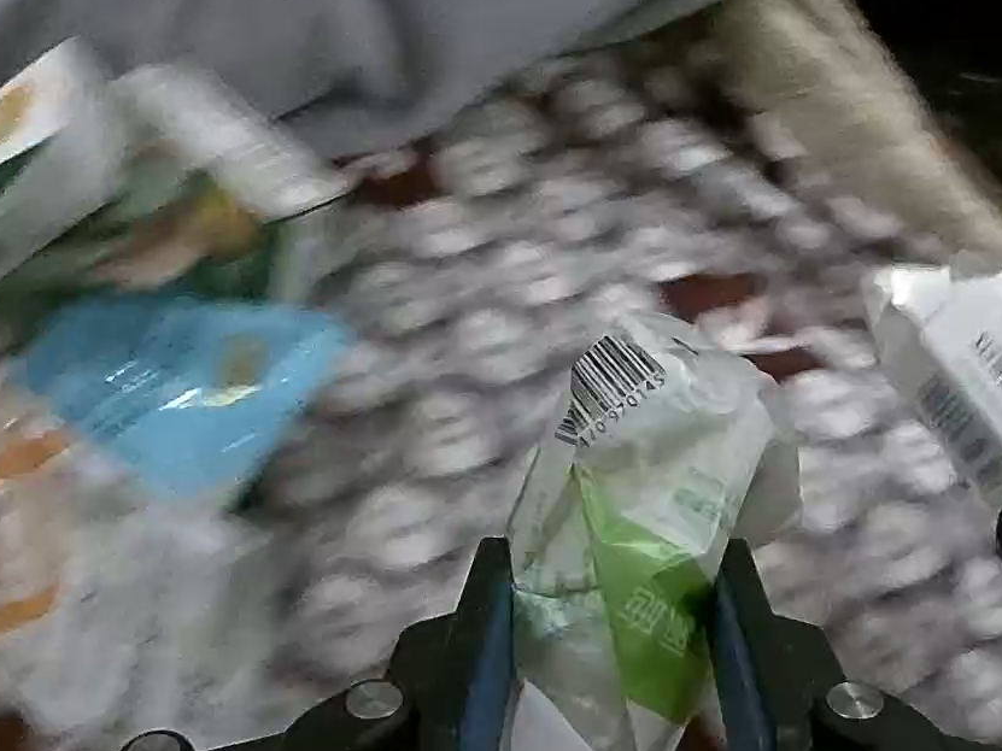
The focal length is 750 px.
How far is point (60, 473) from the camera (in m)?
0.15
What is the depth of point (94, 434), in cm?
18.5
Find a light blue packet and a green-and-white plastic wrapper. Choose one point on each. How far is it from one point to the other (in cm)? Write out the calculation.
Light blue packet: pixel (188, 389), depth ≈ 19.7 cm
Green-and-white plastic wrapper: pixel (664, 455), depth ≈ 11.9 cm
Difference across the image ≈ 13.5 cm
Depth difference = 19.7 - 11.9 = 7.8 cm
Total distance = √(difference across the image² + depth difference²) = √(13.5² + 7.8²) = 15.6 cm
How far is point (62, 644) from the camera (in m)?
0.16
